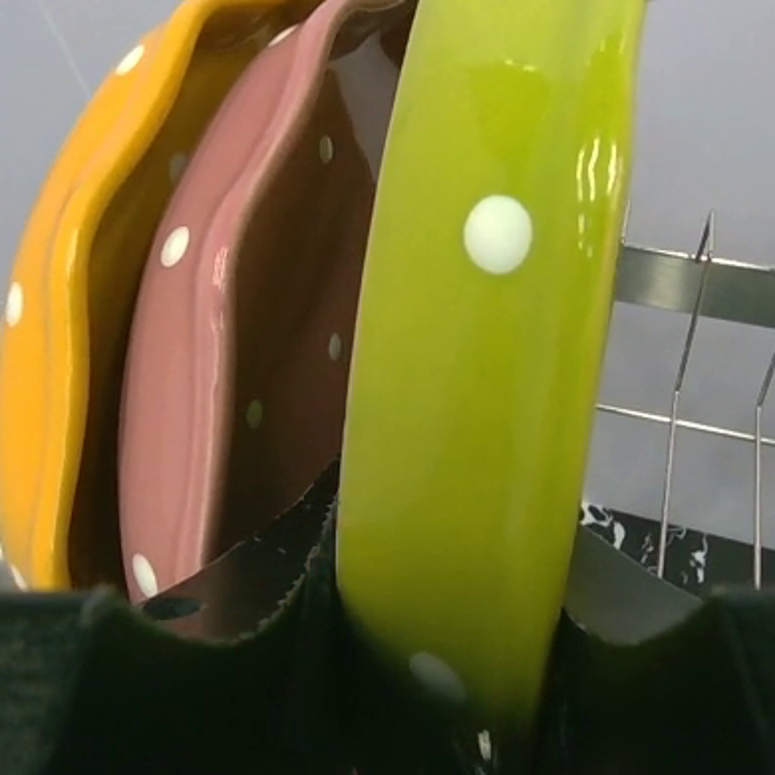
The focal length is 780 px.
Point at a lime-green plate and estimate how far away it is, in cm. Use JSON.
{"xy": [501, 189], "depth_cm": 7.6}
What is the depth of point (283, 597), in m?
0.08
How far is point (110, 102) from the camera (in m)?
0.13
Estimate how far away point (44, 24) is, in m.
0.45
